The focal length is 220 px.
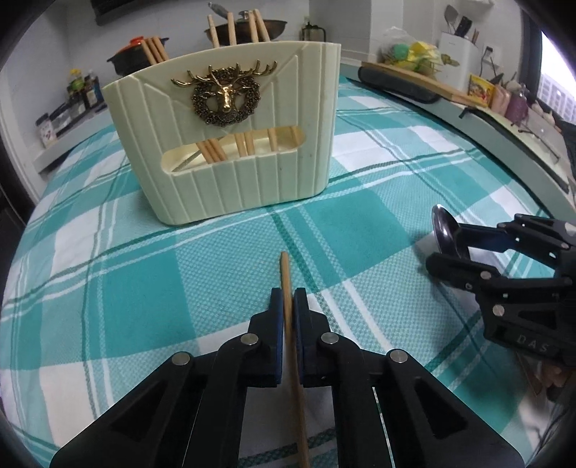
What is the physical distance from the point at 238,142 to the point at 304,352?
0.122m

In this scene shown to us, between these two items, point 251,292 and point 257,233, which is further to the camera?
point 257,233

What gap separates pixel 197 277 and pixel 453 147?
1.316ft

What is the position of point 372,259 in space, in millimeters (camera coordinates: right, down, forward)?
(59, 14, 142)

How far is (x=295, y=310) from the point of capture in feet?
0.358

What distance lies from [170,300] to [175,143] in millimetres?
98

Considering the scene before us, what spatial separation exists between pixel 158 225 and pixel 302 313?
14.1cm

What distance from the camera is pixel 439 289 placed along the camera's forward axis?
0.124 m

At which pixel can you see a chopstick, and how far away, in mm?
(286, 284), 129 mm

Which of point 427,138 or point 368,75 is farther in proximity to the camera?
point 368,75

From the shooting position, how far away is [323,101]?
0.119 metres

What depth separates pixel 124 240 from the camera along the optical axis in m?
0.156

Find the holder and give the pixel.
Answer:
[230, 144]

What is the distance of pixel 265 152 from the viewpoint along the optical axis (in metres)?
0.140

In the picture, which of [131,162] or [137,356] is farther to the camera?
[131,162]

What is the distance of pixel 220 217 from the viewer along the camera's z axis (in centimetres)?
16.8

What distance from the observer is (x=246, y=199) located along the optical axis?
163 mm

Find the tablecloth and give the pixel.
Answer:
[144,288]

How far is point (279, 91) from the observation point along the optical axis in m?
0.107

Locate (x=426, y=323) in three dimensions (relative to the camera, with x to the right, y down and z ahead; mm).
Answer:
(86, 53, 110)
